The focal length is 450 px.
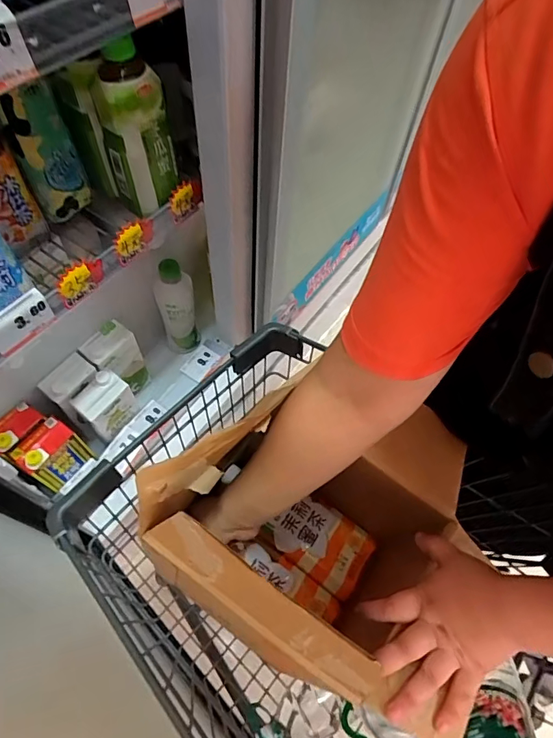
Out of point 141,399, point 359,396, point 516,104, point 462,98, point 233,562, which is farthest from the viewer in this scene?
point 141,399

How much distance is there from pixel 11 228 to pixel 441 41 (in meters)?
0.822

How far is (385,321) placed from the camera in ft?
0.924

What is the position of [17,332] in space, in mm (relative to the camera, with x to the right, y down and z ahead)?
(-316, -44, 545)

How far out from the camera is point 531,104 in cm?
18.1

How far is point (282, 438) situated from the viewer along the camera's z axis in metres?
0.383

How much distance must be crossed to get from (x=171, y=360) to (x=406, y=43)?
0.760m

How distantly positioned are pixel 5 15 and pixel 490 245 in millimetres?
421

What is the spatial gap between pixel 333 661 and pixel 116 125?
586 millimetres

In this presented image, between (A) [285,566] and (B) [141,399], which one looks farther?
(B) [141,399]

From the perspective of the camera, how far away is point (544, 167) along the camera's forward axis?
18.9 cm

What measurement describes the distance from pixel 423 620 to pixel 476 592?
0.172ft

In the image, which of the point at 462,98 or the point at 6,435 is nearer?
the point at 462,98

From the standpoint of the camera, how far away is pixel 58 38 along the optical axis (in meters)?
0.404

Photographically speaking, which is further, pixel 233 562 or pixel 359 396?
pixel 359 396

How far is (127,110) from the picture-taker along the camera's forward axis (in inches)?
20.41

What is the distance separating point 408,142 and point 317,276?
1.278ft

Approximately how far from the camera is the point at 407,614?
376 mm

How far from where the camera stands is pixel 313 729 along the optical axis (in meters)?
0.525

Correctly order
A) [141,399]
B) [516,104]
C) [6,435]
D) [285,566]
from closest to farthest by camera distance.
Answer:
1. [516,104]
2. [285,566]
3. [6,435]
4. [141,399]

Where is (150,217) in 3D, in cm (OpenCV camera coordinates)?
(-17.7, -21.2, 62.9)

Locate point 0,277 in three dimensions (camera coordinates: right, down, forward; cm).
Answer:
(-31.0, -10.3, 50.2)

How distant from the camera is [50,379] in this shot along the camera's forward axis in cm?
78.1
